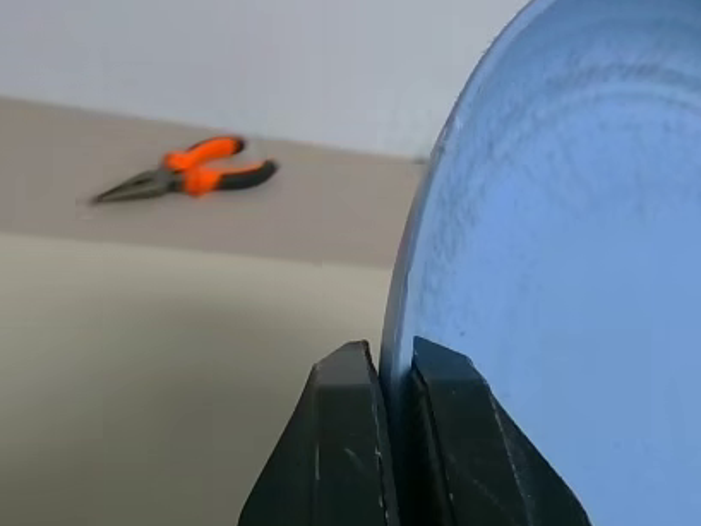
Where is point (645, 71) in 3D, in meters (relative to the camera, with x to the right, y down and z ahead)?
(0.067, -0.043, 0.159)

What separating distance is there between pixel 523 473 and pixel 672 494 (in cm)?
9.3

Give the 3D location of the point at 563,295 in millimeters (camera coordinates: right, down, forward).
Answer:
(42, 7, 138)

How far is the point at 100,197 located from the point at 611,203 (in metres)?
0.370

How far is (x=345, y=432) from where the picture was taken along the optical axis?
0.235 feet

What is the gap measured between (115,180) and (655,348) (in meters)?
0.405

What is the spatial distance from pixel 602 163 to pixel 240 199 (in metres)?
0.384

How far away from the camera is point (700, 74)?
168 millimetres

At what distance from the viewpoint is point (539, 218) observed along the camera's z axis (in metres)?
0.138

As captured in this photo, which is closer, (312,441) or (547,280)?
(312,441)

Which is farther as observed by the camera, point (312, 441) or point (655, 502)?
point (655, 502)

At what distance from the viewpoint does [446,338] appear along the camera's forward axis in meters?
0.119

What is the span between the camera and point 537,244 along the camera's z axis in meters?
0.137

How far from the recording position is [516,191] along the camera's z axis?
0.136 m

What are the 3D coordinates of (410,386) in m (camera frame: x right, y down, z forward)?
(0.007, 0.015, 0.083)

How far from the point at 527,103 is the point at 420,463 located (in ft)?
0.288

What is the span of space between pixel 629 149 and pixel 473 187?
0.050 m

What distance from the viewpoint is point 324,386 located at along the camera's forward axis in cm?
7.8

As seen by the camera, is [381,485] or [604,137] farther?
[604,137]

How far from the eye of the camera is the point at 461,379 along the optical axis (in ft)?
0.264

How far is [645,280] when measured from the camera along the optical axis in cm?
15.2
